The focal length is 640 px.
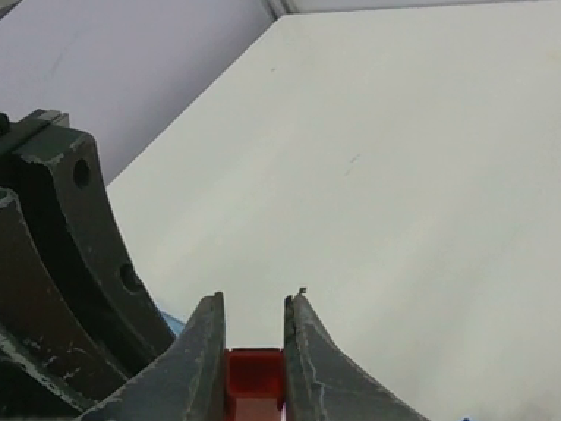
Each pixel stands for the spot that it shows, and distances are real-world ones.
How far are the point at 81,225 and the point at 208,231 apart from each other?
44.9 centimetres

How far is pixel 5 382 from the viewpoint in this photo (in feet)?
0.49

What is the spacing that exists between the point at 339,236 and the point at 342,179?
72mm

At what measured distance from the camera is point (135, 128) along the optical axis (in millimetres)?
839

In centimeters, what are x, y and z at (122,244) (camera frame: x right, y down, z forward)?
(-4.4, 0.9, 17.4)

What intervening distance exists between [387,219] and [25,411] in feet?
1.24

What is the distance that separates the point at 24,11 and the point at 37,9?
0.02 metres

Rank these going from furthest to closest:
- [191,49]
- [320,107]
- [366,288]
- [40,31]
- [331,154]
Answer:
1. [191,49]
2. [40,31]
3. [320,107]
4. [331,154]
5. [366,288]

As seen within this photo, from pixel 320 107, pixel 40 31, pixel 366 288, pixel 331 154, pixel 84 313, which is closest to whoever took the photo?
pixel 84 313

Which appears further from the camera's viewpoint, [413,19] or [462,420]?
[413,19]

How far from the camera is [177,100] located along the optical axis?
34.41 inches

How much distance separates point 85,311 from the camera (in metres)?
0.16

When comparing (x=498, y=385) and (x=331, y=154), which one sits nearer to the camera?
(x=498, y=385)

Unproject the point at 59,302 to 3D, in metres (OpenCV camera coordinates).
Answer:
(-0.052, 0.022, 0.147)

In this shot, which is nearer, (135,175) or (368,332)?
(368,332)

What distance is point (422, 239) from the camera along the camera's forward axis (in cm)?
46.7

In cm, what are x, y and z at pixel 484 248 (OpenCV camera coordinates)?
(13.8, 2.6, 43.4)

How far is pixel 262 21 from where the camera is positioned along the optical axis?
3.088ft

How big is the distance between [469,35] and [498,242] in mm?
283

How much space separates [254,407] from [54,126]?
0.09 meters

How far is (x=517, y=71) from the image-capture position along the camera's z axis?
0.56 metres

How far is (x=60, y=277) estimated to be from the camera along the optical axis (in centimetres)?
16.0

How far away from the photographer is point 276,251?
1.763 feet
